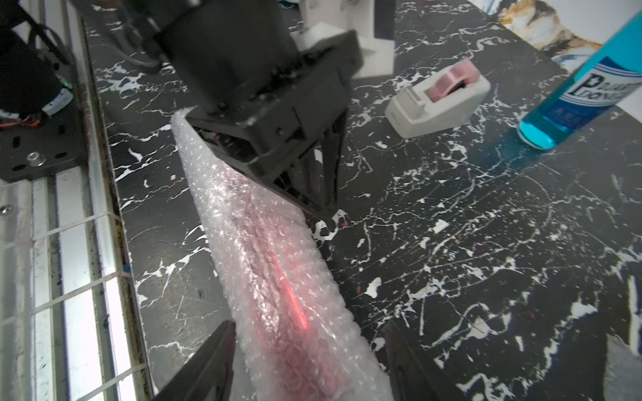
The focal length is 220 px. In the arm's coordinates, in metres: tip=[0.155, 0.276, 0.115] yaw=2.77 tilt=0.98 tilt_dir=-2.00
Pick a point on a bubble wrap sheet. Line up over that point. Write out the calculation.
Bubble wrap sheet: at (311, 358)
Going straight down, the gripper lands at: (305, 334)
Error right in the image ≈ 0.004 m
Error up in the image ≈ -0.013 m
Image right, in the arm's axes = (cos(yaw), sin(yaw)) = (cos(2.77), sin(2.77)) = (-0.932, 0.363)
Image up, in the arm's axes = (-sin(yaw), cos(yaw)) = (-0.363, -0.932)
Move = error right × image right + error up × image up = 0.004 × (-0.932, 0.363) + (-0.013) × (-0.363, -0.932) = (0.001, 0.014) m
New position = tip + move = (0.155, 0.276) + (0.001, 0.014) = (0.156, 0.290) m
Distance to move = √(0.001² + 0.014²) = 0.014 m
Lined up to begin with (within 0.02 m)? 0.014 < 0.02, so yes
